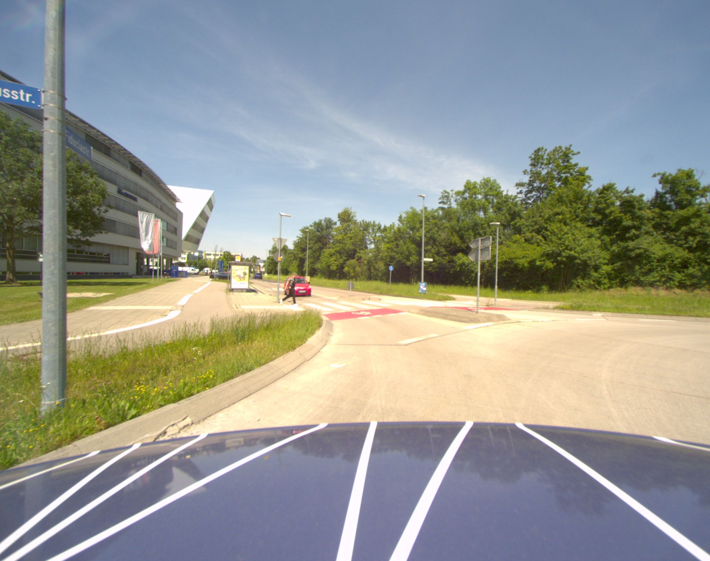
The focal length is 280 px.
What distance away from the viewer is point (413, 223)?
125 ft

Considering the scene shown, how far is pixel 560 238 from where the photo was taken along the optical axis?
23064mm

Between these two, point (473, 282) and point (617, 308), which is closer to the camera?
point (617, 308)

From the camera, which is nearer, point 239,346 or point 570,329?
point 239,346

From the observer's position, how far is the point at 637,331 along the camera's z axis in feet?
28.6

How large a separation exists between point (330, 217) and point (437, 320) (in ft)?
230

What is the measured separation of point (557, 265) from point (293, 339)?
85.7 feet

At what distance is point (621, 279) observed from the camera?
21357 mm

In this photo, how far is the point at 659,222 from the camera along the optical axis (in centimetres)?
2132

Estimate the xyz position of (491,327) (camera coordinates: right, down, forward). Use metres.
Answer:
(4.65, 1.58, 9.24)

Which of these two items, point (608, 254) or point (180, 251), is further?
point (180, 251)

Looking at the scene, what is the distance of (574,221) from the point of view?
2684 centimetres

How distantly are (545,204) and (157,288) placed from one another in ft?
127

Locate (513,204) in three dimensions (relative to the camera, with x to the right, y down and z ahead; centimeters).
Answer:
(1774, -843, 3028)

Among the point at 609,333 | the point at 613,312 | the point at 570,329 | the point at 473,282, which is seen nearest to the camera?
the point at 609,333

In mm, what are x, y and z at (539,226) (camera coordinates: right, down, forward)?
(18225, -5284, 26566)

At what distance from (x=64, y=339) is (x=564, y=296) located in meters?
27.5

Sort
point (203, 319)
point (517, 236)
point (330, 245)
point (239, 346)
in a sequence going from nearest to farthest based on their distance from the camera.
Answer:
point (239, 346) → point (203, 319) → point (517, 236) → point (330, 245)

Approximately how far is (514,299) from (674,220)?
47.2ft

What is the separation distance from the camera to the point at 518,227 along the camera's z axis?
28183 millimetres

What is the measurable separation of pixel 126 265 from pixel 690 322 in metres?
58.5

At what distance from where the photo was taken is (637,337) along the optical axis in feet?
25.5

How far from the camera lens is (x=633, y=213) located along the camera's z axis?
68.7 feet
